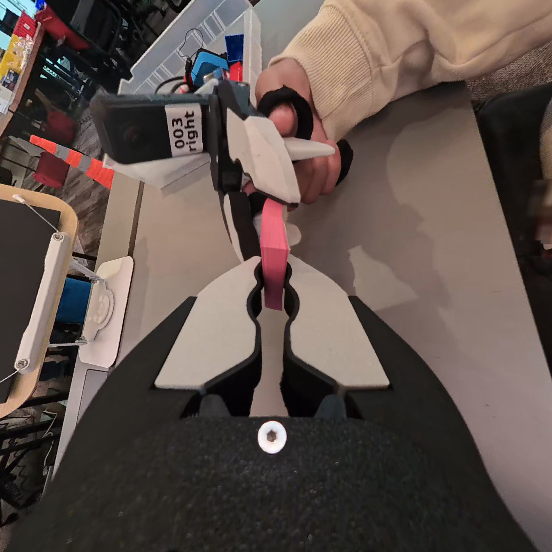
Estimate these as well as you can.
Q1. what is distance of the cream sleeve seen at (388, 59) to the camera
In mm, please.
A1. 196 millimetres

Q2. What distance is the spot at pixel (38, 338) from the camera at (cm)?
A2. 33 centimetres

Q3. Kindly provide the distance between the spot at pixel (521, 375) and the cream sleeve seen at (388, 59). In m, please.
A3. 0.27 metres

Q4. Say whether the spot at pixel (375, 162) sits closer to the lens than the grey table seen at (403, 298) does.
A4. Nope

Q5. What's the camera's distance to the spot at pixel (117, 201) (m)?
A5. 0.60 metres

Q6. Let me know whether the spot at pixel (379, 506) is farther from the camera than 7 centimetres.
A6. Nope

